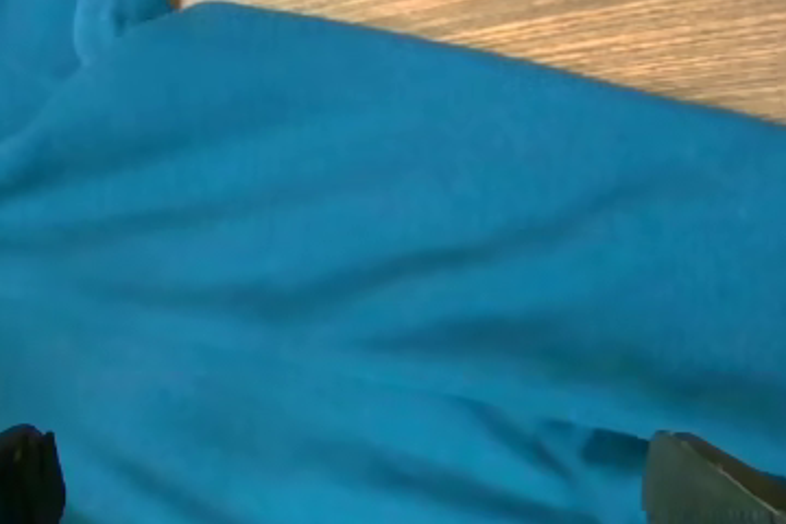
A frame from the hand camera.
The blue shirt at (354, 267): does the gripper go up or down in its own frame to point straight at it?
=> For pointing at the blue shirt at (354, 267), the required vertical shift in the gripper frame is down.
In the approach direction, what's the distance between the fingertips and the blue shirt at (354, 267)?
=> In the pointing direction, the distance still to close between the jaws and the blue shirt at (354, 267) is 19.5 centimeters.
